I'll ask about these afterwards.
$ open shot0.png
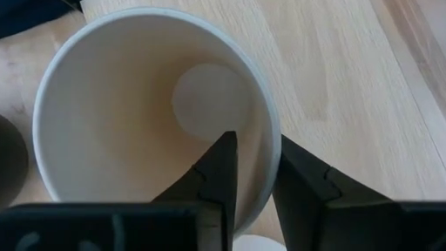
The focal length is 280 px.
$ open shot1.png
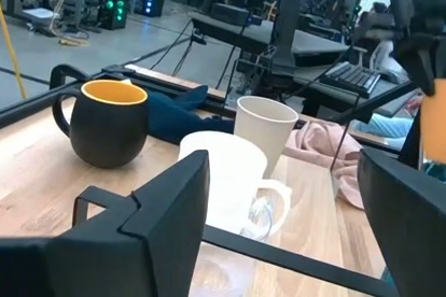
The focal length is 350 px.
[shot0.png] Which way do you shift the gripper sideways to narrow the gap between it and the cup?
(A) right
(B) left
(B) left
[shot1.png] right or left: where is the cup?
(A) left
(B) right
(A) left
